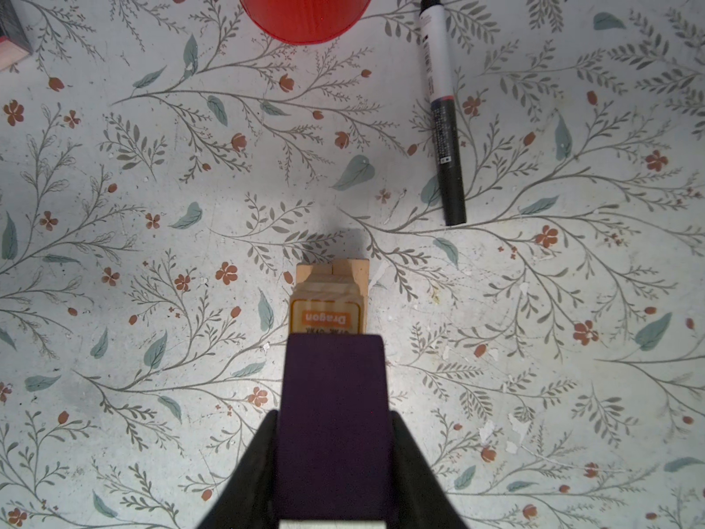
Is the purple block located at (335, 376) nearer the camera than the tower located at (330, 297), or is it the reverse? purple block
Which one is farther, camera-wise: the surface at (529, 452) or the surface at (197, 71)? surface at (529, 452)
Give me the depth of the surface at (637, 221). [centimeters] 23.1
